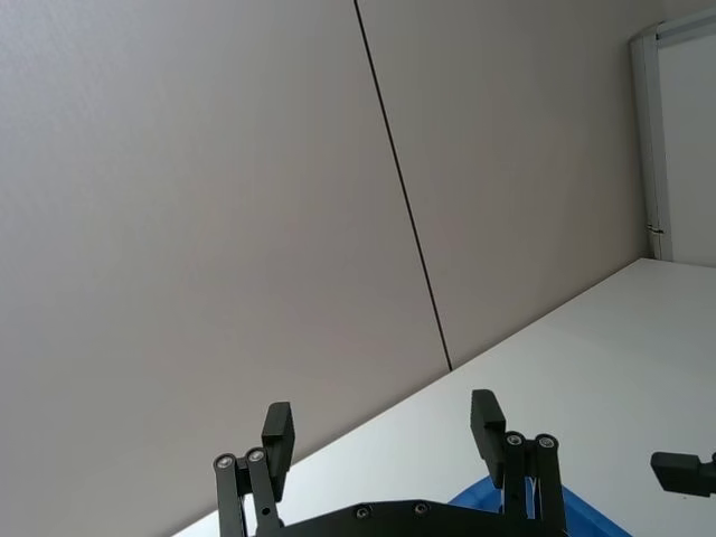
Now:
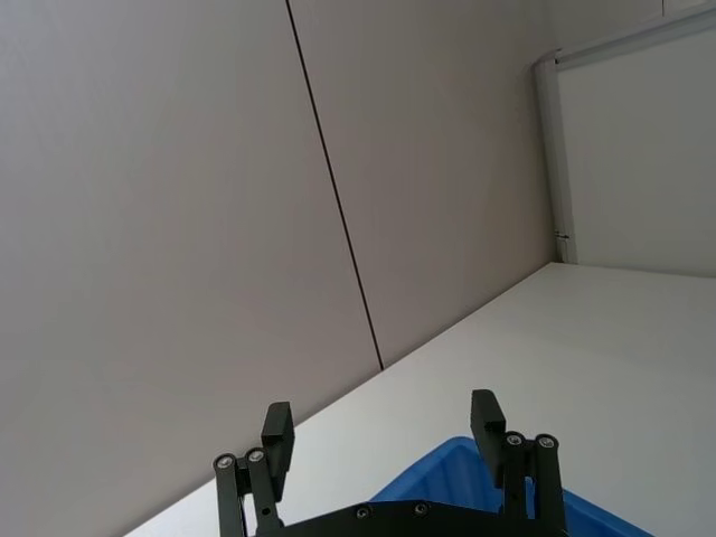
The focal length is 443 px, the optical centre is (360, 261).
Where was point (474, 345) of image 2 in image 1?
[547, 349]
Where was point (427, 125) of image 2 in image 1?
[503, 120]
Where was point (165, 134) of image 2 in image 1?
[242, 150]
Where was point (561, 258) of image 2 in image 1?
[653, 255]
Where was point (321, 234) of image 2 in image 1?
[390, 237]
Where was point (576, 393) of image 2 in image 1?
[656, 413]
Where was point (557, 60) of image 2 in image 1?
[658, 36]
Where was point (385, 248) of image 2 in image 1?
[455, 249]
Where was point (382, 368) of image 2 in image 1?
[450, 369]
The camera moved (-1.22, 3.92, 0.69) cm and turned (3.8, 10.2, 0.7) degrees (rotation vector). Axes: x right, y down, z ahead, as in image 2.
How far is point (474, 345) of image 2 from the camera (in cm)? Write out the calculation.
Match in image 1: (547, 349)
Lens distortion: small
With the camera's turn undone = (547, 349) rotated by (-3.8, -10.2, -0.7) degrees = (463, 372)
Parallax in y = 372 - 345 = 27 px
Pixels from centre = 372 - 261 = 111 px
Depth = (focal length * move down - pixels from centre * move ahead) / parallax = (443 * 3.92 - 111 * 0.69) / 27 = (1736.56 - 76.59) / 27 = 1659.97 / 27 = 61.5 cm
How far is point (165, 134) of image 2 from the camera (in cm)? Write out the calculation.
Match in image 1: (242, 150)
Lens distortion: small
With the camera's turn undone = (242, 150) rotated by (-3.8, -10.2, -0.7) degrees = (154, 177)
Parallax in y = 177 - 134 = 43 px
Pixels from centre = 177 - 261 = -84 px
Depth = (focal length * move down - pixels from centre * move ahead) / parallax = (443 * 3.92 - (-84) * 0.69) / 43 = (1736.56 - (-57.96)) / 43 = 1794.52 / 43 = 41.7 cm
